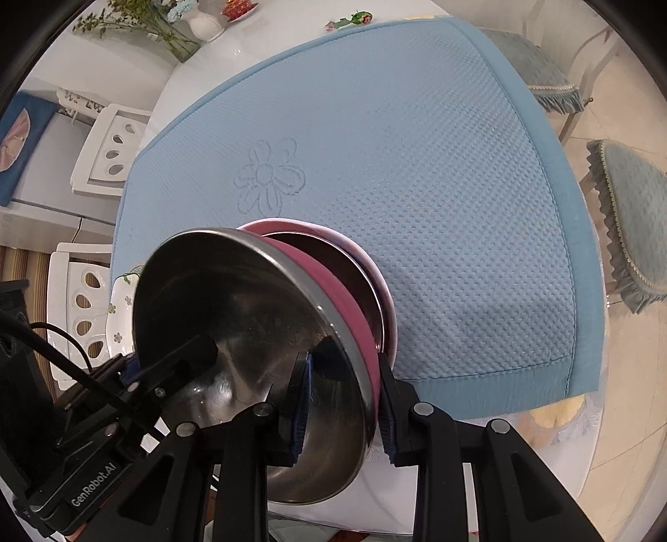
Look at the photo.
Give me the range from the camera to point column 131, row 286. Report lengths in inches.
10.6 inches
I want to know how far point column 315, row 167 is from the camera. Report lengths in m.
0.208 metres
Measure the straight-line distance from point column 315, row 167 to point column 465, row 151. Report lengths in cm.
12.9 centimetres
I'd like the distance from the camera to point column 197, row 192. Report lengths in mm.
269 millimetres
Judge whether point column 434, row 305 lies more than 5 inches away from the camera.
yes
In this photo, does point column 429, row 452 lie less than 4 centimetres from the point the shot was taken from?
no
